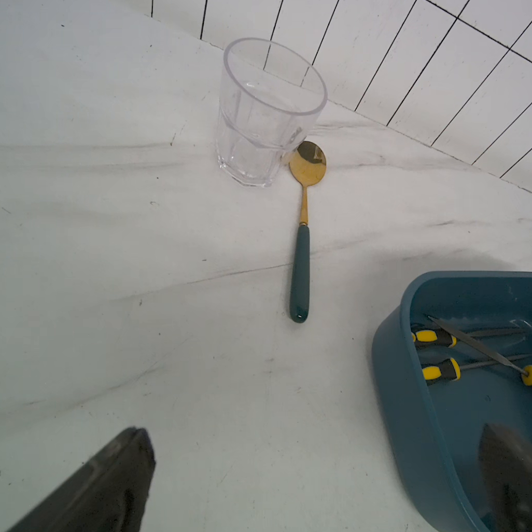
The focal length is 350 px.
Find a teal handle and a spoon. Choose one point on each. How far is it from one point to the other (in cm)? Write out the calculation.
Teal handle: at (300, 269), depth: about 28.2 cm
Spoon: at (307, 164), depth: about 34.3 cm
Offset across the image: about 9.3 cm
Depth offset = 34.3 - 28.2 = 6.1 cm
Straight-line distance = sqrt(offset across the image^2 + depth offset^2) = sqrt(9.3^2 + 6.1^2) = 11.1 cm
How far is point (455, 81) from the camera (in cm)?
44.2
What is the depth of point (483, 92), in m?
0.450
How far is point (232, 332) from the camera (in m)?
0.244
